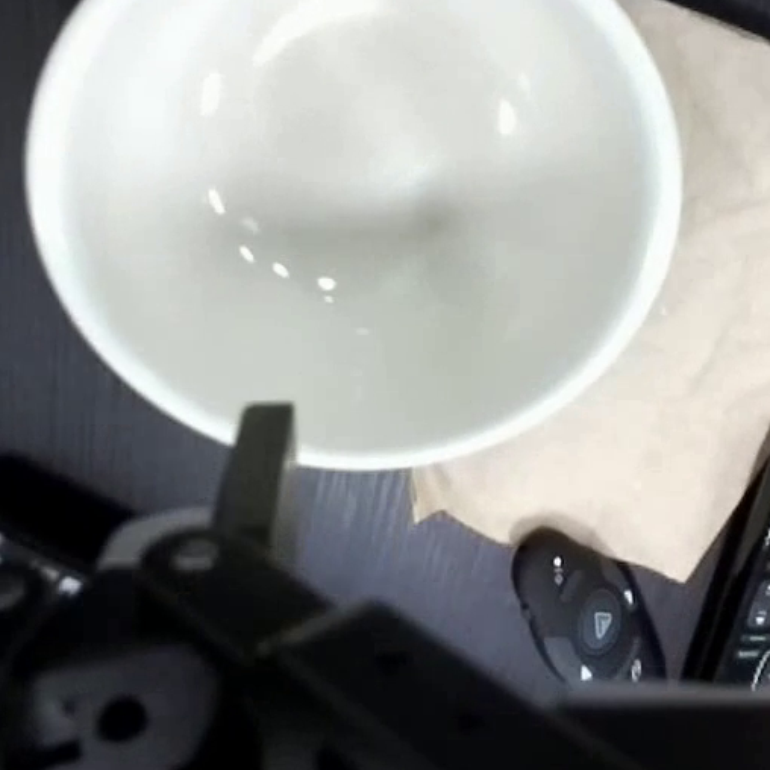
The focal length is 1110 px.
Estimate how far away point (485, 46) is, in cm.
25.9
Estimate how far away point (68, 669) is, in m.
0.108
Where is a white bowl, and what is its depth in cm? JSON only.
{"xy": [350, 150], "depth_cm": 28.2}
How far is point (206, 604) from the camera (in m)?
0.107
